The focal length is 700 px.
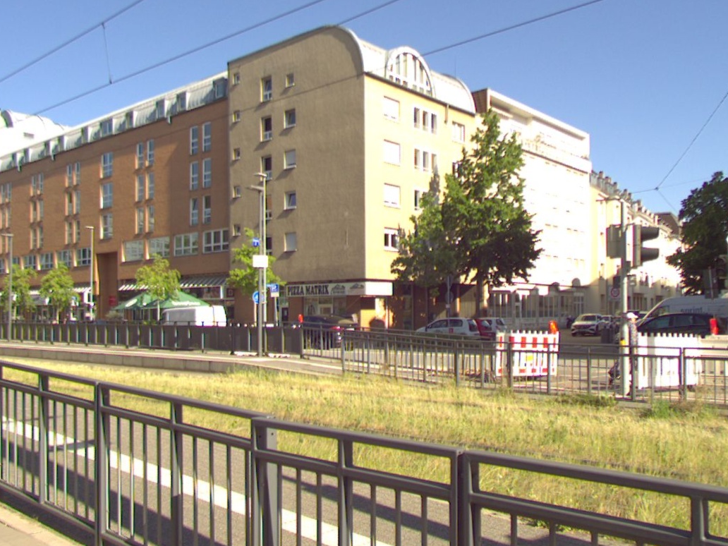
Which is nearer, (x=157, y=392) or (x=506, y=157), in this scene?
(x=157, y=392)

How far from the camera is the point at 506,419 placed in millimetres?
9886

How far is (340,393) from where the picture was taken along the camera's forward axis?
1284 centimetres

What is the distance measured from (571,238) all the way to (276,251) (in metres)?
33.4

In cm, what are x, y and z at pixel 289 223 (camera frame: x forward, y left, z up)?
(4726, 502, 326)

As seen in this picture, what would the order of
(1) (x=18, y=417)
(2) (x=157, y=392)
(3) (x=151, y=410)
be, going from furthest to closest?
1. (2) (x=157, y=392)
2. (3) (x=151, y=410)
3. (1) (x=18, y=417)

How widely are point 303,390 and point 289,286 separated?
117 ft

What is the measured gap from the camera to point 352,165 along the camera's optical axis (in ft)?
144

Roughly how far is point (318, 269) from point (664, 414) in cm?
3608

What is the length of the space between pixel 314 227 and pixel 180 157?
17.0 metres

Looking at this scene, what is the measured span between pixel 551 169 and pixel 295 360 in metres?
52.5

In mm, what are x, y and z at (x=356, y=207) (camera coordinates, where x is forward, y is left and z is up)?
(43419, 496, 3917)

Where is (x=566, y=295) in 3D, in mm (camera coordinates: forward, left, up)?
(68077, -19358, -2169)

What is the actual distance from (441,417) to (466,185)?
1487 inches

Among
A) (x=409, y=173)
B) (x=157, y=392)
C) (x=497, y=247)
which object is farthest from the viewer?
(x=409, y=173)

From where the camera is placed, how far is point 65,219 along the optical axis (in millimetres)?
68833

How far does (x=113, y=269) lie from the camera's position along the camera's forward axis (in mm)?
65130

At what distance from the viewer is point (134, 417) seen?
975 cm

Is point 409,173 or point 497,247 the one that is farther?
point 409,173

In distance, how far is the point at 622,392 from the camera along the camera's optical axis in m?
13.5

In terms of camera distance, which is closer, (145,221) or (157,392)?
(157,392)

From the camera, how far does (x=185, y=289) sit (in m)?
55.1

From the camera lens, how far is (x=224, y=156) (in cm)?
5305
